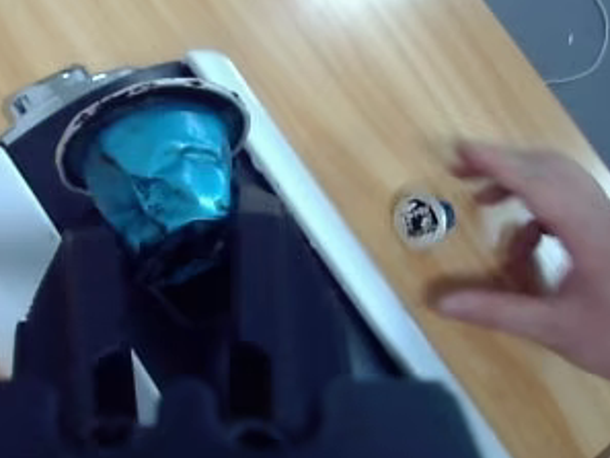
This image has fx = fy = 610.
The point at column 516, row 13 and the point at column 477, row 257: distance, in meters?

1.366 metres

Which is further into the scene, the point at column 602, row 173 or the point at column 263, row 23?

the point at column 602, row 173

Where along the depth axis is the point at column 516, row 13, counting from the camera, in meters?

1.626 metres

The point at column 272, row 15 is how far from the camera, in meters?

0.428 metres

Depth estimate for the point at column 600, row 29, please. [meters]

1.711 metres

